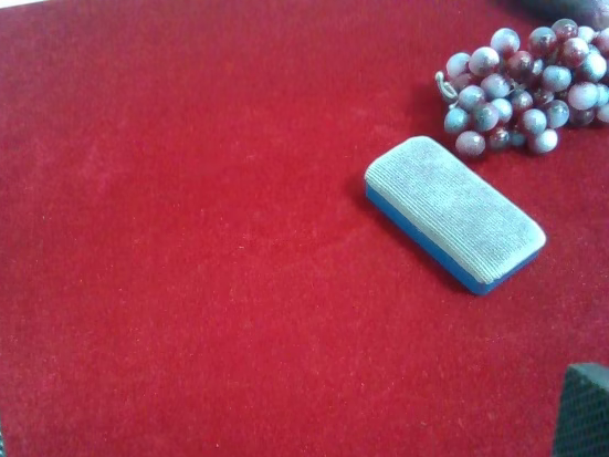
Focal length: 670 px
Measured against the claw, the grapes seen at column 522, row 87 lies right.
The gripper's remaining advance to be level with the grapes seen at column 522, row 87 is 36.6 cm.
